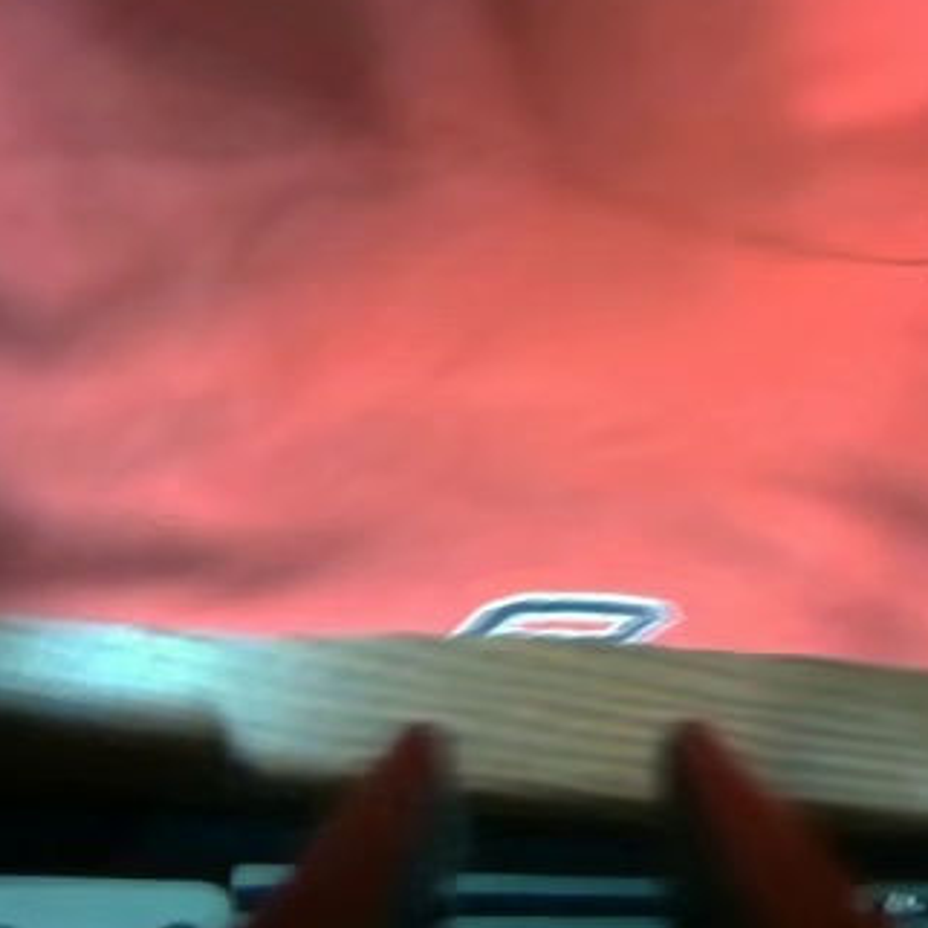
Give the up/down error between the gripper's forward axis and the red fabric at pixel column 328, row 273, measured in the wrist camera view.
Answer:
2.5 cm up
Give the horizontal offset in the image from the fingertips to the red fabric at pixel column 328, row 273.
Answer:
3.9 cm left
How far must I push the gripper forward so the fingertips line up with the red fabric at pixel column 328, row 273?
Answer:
9.0 cm
